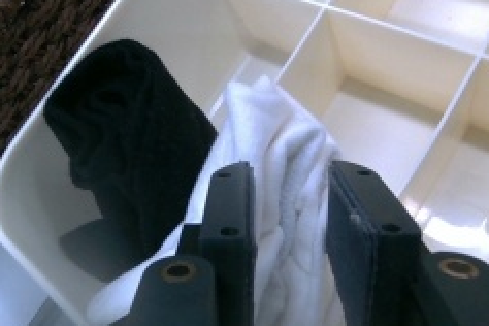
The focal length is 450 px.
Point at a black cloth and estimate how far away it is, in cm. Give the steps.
Location: (135, 133)
Edge pixels: (75, 185), (192, 104)
Size in the image = √((192 − 75)² + (185 − 104)²) = 142 px
True size ≈ 4.7 cm
Depth = focal length × true size / size in the image = 450 × 4.7 / 142 = 14.9 cm
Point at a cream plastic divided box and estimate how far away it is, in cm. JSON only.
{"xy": [436, 3], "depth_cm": 19.9}
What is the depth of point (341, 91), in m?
0.20
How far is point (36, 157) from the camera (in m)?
0.16
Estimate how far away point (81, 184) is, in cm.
14.6
